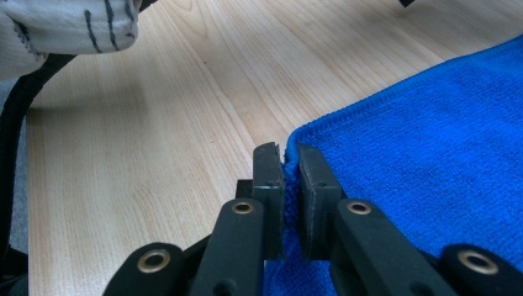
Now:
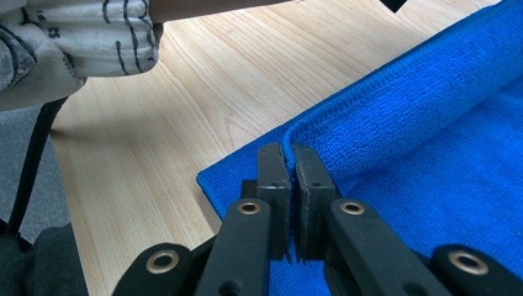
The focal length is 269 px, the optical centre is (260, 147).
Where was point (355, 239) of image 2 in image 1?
on the gripper
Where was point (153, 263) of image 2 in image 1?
on the gripper
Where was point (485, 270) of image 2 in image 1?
on the gripper
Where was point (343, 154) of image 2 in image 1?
moved
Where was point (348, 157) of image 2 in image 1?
moved
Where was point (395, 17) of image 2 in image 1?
out of view
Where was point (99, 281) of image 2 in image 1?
out of view
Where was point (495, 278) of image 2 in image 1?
on the gripper
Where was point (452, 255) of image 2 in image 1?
on the gripper
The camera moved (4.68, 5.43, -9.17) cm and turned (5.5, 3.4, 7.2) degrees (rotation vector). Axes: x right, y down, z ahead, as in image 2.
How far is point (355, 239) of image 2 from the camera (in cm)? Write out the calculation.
Same point in image 1: it moves with the camera, so can't triangulate
Depth by eye ≈ 5.8 cm
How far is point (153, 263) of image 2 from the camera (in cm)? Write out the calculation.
Same point in image 1: it moves with the camera, so can't triangulate
Depth by eye ≈ 5.5 cm
